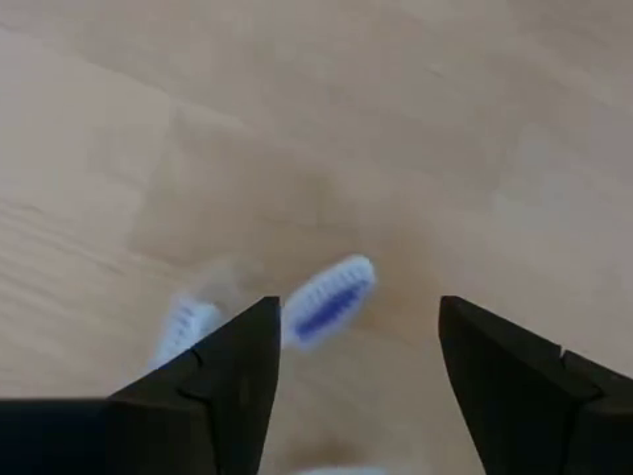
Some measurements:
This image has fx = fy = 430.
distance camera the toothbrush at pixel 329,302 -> The toothbrush at pixel 329,302 appears at a camera distance of 13.1 cm.
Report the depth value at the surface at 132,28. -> In camera coordinates, the surface at 132,28 has a depth of 12.5 cm.
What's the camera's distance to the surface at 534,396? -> From the viewpoint of this photo, the surface at 534,396 is 6.6 cm away.
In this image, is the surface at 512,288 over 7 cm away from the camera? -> yes
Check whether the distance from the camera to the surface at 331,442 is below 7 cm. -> no
